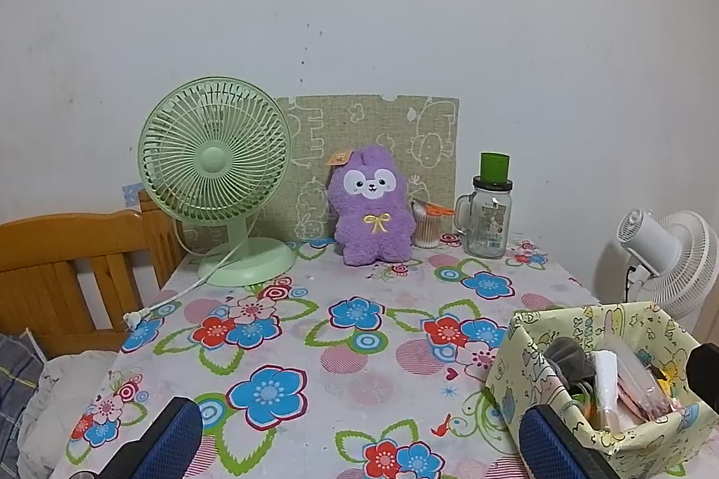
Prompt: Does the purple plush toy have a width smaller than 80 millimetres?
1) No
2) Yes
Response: 1

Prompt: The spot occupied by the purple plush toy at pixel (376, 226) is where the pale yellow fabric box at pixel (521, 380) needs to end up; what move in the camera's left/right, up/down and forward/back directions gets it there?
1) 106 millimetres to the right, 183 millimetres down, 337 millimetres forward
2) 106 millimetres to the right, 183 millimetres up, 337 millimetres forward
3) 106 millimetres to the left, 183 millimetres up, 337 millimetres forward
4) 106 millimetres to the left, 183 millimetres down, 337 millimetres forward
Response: 3

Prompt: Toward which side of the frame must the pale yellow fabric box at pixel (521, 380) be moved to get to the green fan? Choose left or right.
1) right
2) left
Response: 2

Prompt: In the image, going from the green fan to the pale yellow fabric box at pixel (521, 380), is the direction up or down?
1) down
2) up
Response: 1

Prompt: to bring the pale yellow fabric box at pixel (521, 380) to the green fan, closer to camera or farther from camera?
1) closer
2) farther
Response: 2

